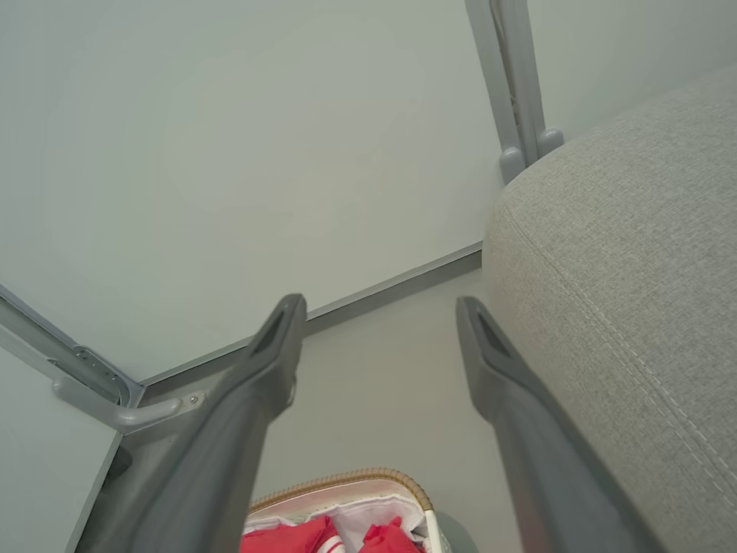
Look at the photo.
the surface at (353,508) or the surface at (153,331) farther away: the surface at (153,331)
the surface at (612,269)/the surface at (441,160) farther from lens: the surface at (441,160)
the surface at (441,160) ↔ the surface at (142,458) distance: 35 inches
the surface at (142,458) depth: 32 inches
